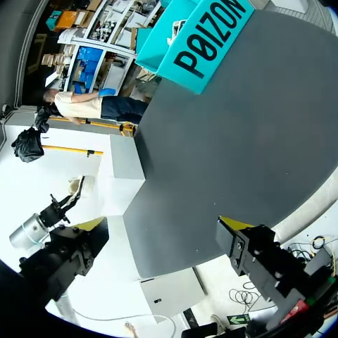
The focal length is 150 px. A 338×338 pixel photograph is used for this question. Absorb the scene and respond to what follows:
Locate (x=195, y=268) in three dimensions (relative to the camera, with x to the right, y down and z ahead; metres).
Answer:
(0.284, 1.032, 1.268)

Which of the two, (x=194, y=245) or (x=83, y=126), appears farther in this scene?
(x=83, y=126)

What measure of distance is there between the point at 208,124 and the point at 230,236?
0.335m

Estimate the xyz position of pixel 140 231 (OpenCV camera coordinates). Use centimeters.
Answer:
(-13.2, 29.5, 64.7)

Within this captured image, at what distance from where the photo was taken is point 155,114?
2.030 feet

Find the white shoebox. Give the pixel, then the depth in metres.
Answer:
[123, 177], 0.585 metres

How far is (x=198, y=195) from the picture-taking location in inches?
15.25

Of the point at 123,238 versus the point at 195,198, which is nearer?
the point at 195,198

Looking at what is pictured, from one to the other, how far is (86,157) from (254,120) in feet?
7.152

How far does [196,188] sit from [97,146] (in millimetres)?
2171

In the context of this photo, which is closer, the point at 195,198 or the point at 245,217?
the point at 245,217

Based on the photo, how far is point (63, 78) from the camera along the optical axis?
4.982 ft

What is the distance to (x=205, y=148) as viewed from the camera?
1.241 ft

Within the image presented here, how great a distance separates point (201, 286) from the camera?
3.778 ft

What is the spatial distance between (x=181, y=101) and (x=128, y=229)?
0.703m

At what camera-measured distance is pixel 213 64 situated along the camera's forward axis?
0.329m

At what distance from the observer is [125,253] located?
1402mm

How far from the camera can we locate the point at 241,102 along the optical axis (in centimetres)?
28.9
